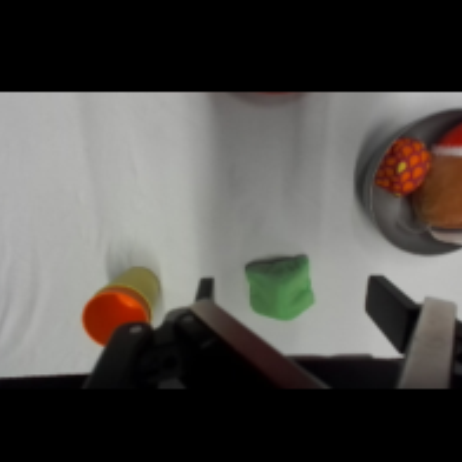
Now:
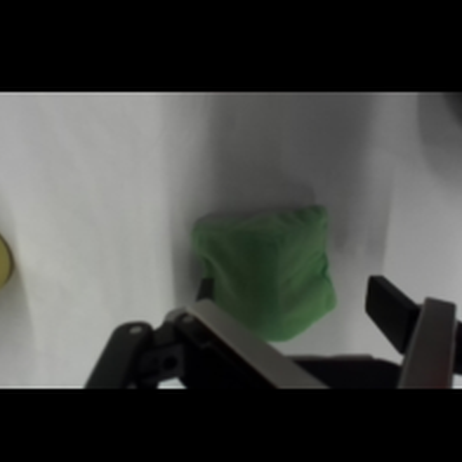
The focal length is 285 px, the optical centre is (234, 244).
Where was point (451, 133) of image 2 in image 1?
[365, 219]
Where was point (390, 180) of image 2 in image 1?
[337, 241]
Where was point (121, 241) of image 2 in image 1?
[210, 274]
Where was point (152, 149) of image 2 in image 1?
[225, 234]
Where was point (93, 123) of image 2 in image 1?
[199, 224]
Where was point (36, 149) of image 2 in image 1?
[173, 236]
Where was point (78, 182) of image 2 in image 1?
[191, 249]
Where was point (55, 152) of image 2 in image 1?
[181, 237]
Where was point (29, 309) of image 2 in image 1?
[165, 308]
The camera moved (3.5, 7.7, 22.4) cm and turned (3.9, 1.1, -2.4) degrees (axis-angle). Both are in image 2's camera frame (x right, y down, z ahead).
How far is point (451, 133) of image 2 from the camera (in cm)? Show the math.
Same point in image 1: (365, 219)
Lens distortion: small
With the camera's turn undone = (365, 219) rotated by (-3.9, -1.1, 2.4) degrees = (359, 244)
Shift in y = 244 − 133 = 111 px
Pixels from centre = 244 − 244 = 0 px
Depth = (focal length × move down − pixels from centre × move ahead) ÷ shift = (285 × 7.7 − 0 × 22.4) ÷ 111 = (2194.5 − 0) ÷ 111 = 2194.5 ÷ 111 = 19.8 cm
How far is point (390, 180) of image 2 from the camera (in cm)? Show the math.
Same point in image 1: (337, 241)
Lens distortion: small
With the camera's turn undone = (337, 241) rotated by (-3.9, -1.1, 2.4) degrees = (331, 265)
Shift in y = 265 − 180 = 85 px
Pixels from centre = 265 − 244 = 21 px
Depth = (focal length × move down − pixels from centre × move ahead) ÷ shift = (285 × 7.7 − 21 × 22.4) ÷ 85 = (2194.5 − 470.4) ÷ 85 = 1724.1 ÷ 85 = 20.3 cm
